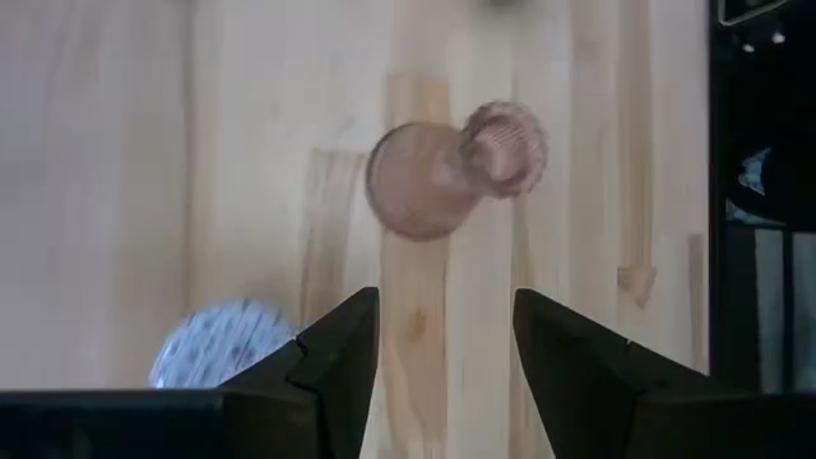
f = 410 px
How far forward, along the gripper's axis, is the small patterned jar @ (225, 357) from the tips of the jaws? 1.8 in.
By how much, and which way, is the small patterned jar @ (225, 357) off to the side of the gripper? 3.4 in left.
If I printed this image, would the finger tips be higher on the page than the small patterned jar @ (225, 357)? Yes.
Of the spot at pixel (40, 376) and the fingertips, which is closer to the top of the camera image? The fingertips.
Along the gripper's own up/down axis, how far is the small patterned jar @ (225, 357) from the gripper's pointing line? 2.0 in down.
